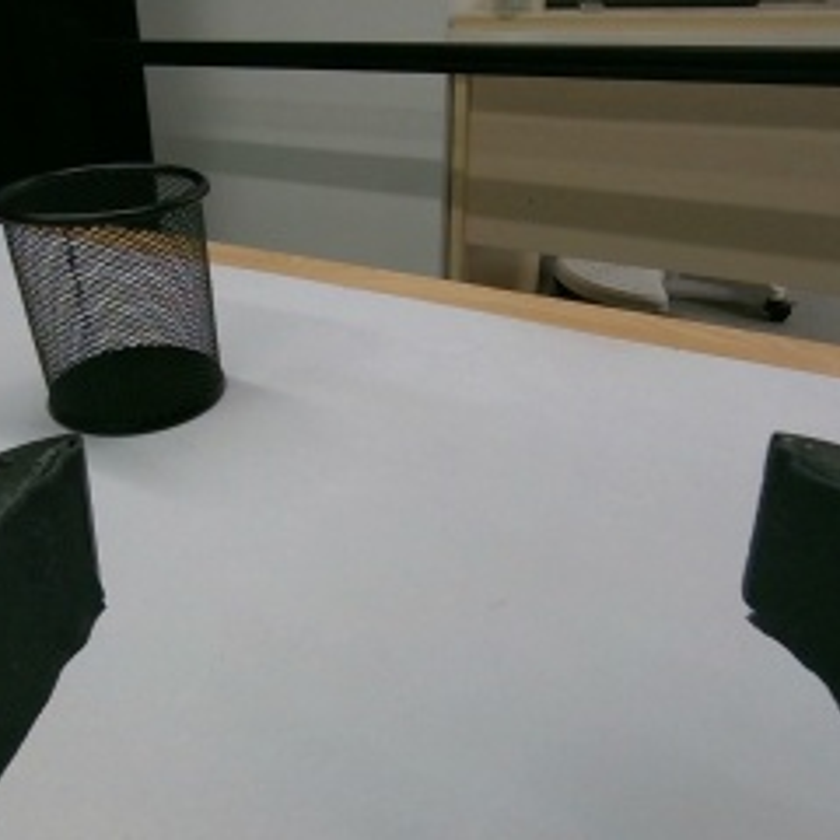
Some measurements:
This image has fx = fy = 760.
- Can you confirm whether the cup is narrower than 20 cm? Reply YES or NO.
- YES
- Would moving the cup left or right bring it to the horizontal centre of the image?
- Right
